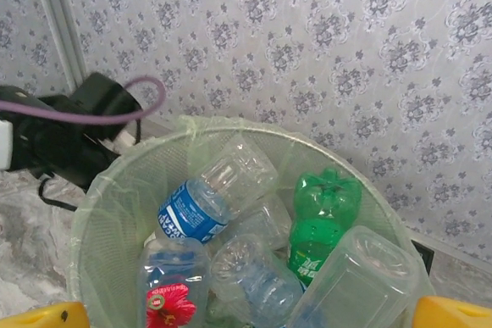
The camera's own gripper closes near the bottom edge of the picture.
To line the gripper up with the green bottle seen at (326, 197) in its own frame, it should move 6.8 cm to the right and 5.6 cm down.
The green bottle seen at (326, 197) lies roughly 20.5 cm from the fingertips.
